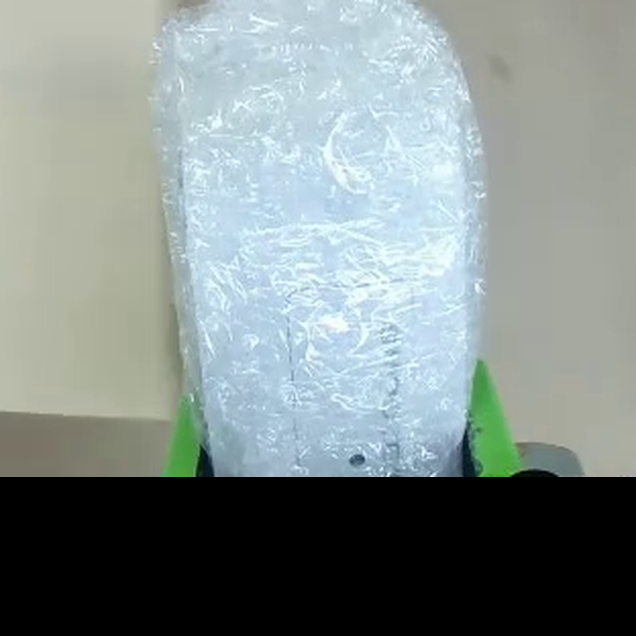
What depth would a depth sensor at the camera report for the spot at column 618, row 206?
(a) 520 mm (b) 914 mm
a
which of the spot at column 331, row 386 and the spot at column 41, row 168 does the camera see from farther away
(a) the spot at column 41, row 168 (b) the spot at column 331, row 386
a
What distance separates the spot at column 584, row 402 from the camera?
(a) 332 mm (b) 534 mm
b
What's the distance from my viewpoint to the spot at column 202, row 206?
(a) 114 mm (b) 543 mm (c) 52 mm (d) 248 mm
a
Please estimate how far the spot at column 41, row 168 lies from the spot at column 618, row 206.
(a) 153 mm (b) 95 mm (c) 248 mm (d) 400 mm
d
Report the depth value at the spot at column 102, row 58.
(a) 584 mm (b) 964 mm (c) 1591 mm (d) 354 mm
d
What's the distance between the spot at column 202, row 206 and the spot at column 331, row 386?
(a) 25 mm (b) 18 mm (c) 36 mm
c
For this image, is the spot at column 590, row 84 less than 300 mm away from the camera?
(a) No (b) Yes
a
